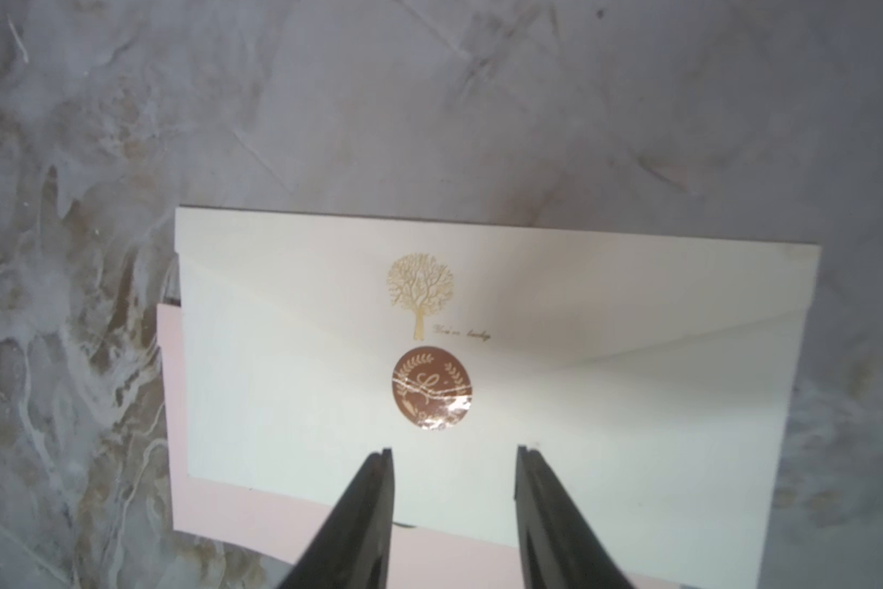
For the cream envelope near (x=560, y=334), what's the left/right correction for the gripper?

Close to 3.4 cm to the right.

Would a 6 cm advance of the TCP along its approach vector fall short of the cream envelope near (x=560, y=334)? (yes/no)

no

